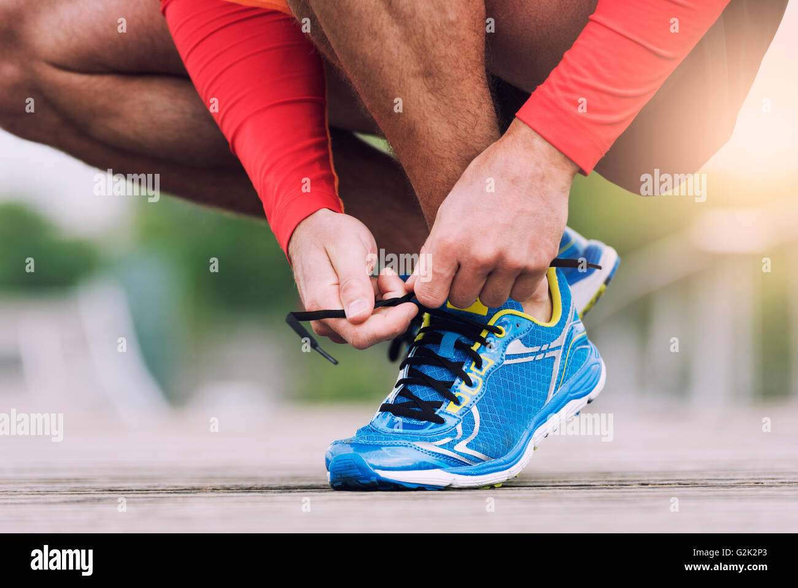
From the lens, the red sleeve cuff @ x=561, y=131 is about 87.9 cm away.
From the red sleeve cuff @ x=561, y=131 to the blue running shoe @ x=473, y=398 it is 24.9 cm.
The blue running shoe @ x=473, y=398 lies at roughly 99.6 cm from the camera.
